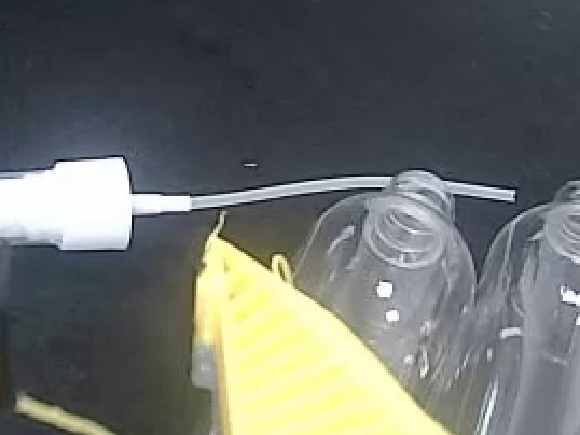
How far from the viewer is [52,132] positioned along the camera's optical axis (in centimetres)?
27.4

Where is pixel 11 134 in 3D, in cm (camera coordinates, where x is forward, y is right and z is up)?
(26.8, -7.8, 2.3)

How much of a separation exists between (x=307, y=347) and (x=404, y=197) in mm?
135

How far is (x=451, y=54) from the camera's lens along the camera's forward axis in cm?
36.6

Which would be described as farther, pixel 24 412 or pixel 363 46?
pixel 363 46

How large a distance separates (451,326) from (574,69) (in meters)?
0.181

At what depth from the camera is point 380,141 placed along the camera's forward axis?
32.1 cm

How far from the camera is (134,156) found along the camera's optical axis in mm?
280

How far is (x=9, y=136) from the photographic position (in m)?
0.267

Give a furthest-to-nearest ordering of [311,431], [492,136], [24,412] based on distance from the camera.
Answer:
[492,136], [24,412], [311,431]

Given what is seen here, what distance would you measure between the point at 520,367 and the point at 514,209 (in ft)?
0.332

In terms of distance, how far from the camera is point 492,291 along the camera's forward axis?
25.1 cm

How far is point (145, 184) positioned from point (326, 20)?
0.376 feet

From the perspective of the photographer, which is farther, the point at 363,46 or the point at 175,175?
the point at 363,46

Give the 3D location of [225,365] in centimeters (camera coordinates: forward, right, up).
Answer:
(11.4, -0.7, -1.7)

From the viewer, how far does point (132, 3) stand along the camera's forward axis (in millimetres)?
325

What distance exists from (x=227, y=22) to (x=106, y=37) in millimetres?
47

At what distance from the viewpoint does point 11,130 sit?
270mm

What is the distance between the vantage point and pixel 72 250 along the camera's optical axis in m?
0.250

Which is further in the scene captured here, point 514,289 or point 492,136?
point 492,136

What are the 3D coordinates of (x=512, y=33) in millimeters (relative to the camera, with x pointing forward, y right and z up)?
(387, 83, 70)

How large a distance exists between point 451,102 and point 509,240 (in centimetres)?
9.1

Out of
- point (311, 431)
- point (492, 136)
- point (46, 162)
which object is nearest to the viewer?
point (311, 431)
